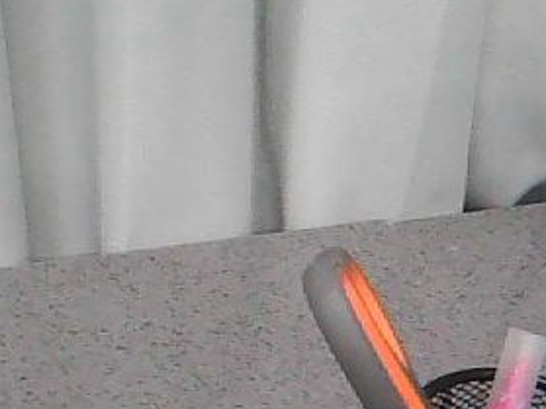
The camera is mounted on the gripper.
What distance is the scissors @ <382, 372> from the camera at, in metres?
0.265 metres.
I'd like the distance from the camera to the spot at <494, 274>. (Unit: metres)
0.582 metres.
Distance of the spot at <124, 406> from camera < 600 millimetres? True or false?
True.
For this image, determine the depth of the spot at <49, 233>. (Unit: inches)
21.9 inches.
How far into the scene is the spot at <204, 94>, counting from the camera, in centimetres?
52.6 centimetres.
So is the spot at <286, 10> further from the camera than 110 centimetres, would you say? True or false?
False.
